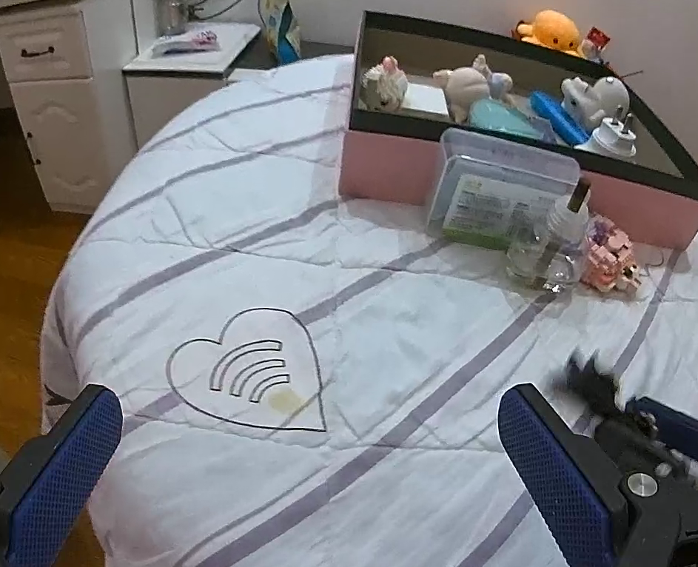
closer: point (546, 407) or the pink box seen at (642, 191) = Point (546, 407).
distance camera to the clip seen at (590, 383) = 19.4cm.
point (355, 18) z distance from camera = 123.0cm.
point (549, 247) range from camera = 22.6cm.
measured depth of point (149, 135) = 117.1cm.
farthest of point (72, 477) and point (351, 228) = Point (351, 228).
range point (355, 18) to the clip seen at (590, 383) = 134.5cm.
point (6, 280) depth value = 101.6cm.
